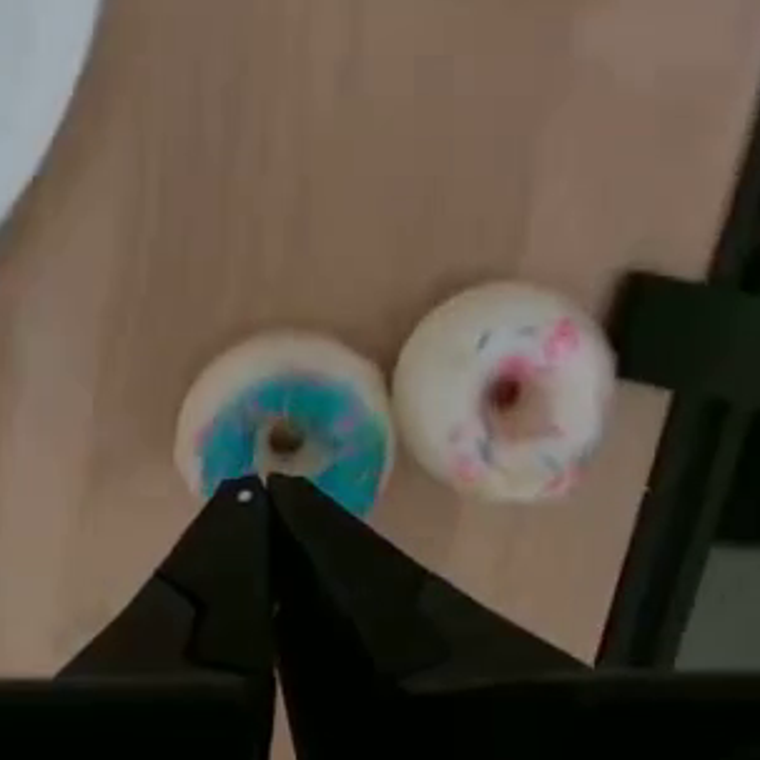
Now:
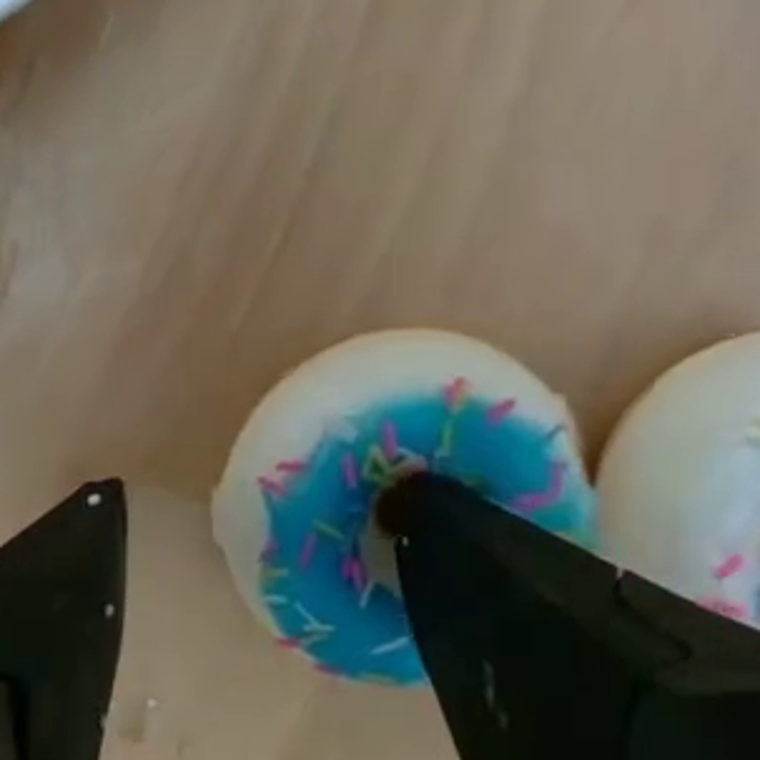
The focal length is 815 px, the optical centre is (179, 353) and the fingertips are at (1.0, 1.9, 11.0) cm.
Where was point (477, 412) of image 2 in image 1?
[306, 383]
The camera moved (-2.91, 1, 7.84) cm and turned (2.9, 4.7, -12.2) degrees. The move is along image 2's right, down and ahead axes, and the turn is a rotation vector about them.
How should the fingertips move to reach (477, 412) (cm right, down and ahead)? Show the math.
In image 1: (306, 383)
Lens distortion: small
With the camera's turn undone = (306, 383) rotated by (-2.9, -4.7, 12.2) degrees = (226, 443)
Disparity in x = 226 − 477 = -251 px
Pixels from centre = 226 − 179 = 47 px
Depth = (focal length × move right − pixels from centre × move ahead) / disparity = (815 × (-2.91) − 47 × 7.84) / (-251) = (-2371.65 − 368.48) / (-251) = -2740.13 / (-251) = 10.9 cm
Right of the camera = (x − centre x) × depth / focal length = (477 − 179) × 10.9 / 815 = 4.0 cm
Down from the camera = (y − centre y) × depth / focal length = (412 − 353) × 10.9 / 815 = 0.8 cm
From the fingertips = (right, down, depth) − fingertips = (4.0, 0.8, 10.9) − (1.0, 1.9, 11.0) = (3.0, -1.1, -0.1) cm
Is that point where the fingertips would close? maybe
